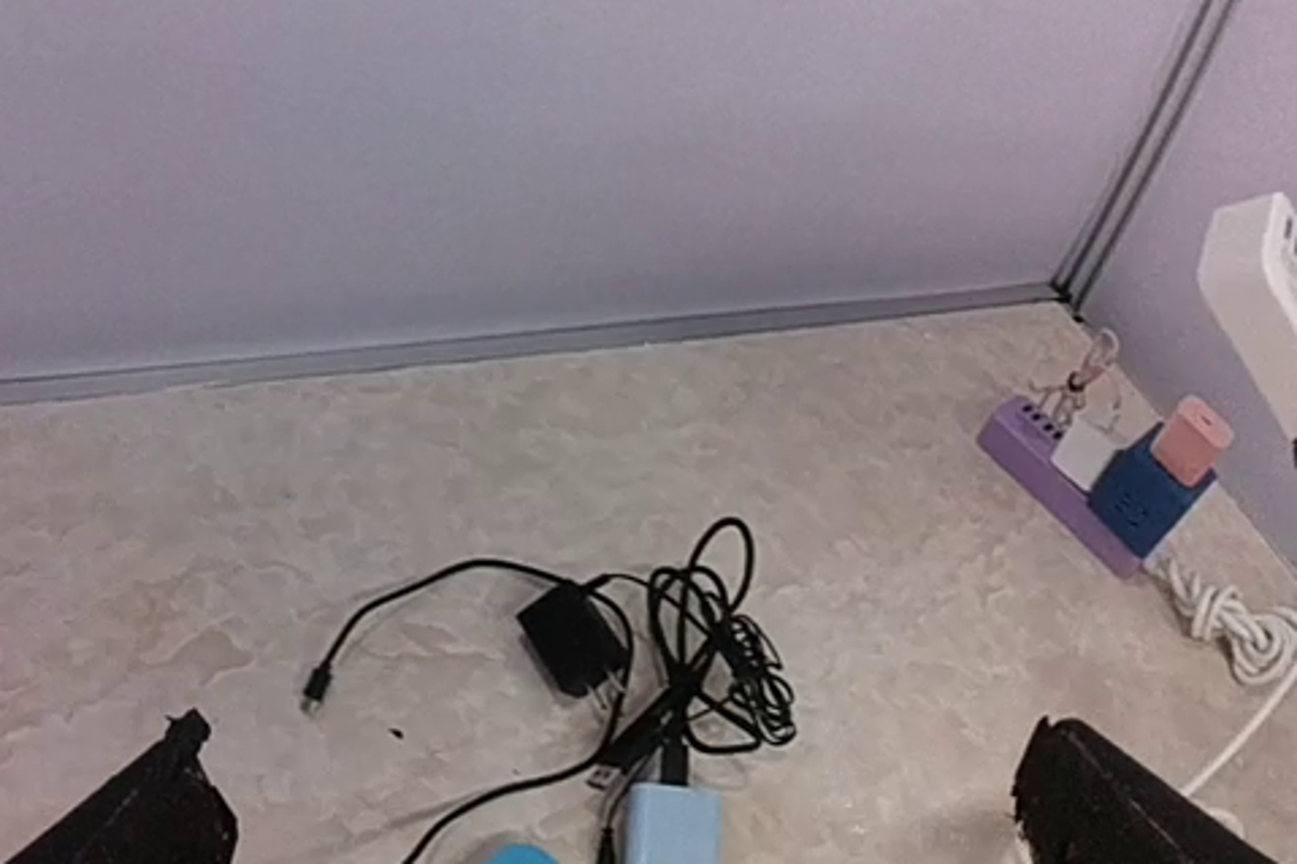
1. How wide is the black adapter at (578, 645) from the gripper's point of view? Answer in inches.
2.2in.
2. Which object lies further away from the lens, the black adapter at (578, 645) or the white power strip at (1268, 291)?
The black adapter.
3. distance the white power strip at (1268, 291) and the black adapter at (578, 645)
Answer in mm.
343mm.
